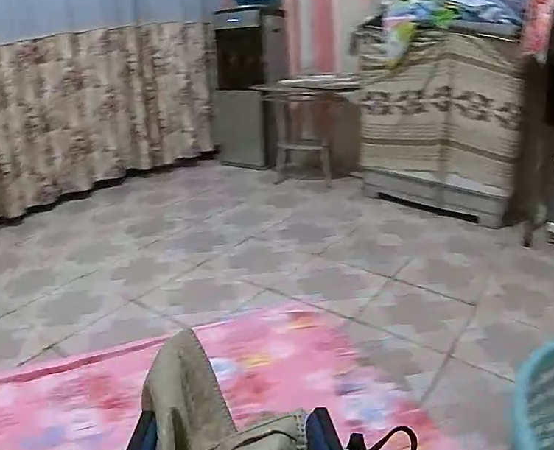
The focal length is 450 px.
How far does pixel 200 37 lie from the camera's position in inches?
110.39

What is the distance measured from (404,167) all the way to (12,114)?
195.1cm

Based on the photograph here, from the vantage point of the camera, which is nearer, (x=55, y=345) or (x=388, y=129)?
(x=55, y=345)

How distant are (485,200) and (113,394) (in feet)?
6.443

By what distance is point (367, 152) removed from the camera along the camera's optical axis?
7.307 feet

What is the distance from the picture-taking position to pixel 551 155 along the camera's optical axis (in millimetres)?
1868

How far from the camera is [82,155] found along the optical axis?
2404 millimetres

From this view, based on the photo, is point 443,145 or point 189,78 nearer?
point 443,145

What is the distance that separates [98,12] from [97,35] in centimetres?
14.4

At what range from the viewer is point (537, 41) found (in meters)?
1.532

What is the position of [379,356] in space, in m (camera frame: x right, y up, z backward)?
(0.265, -0.325, -1.107)

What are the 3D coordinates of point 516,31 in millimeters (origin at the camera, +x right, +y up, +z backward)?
(1000, 850, -1592)

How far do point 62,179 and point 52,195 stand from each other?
109 millimetres

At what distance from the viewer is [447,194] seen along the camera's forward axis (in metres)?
2.026

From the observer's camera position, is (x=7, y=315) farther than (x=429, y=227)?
No

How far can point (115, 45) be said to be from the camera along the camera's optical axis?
2.386 metres

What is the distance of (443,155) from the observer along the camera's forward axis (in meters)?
1.975
